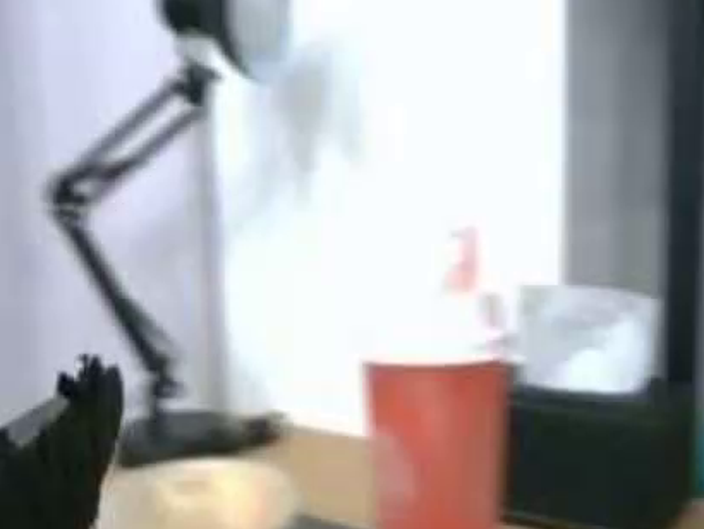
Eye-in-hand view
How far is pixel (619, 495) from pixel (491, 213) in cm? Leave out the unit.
31.5
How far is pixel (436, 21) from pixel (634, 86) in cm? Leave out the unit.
24.0
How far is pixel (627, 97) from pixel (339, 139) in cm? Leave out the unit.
35.0
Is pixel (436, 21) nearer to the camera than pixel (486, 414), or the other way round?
pixel (486, 414)
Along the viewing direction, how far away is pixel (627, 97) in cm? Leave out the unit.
97.2
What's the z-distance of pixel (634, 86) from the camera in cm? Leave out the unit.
98.0
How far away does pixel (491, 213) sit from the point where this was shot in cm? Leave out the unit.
93.3
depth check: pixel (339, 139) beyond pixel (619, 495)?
yes
